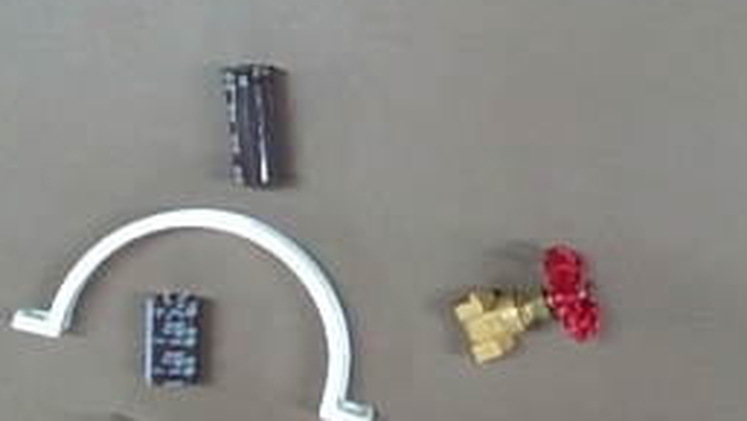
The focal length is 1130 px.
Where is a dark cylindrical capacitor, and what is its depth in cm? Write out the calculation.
Location: (251, 85)
Edges: (250, 64), (255, 186)
Apparent size = sqrt((255 - 250)**2 + (186 - 64)**2) = 122 px
True size ~ 6.3 cm
Distance = focal length * true size / apparent size = 1130 * 6.3 / 122 = 58.4 cm
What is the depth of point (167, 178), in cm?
61.4
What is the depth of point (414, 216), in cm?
61.8
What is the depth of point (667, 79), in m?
0.61
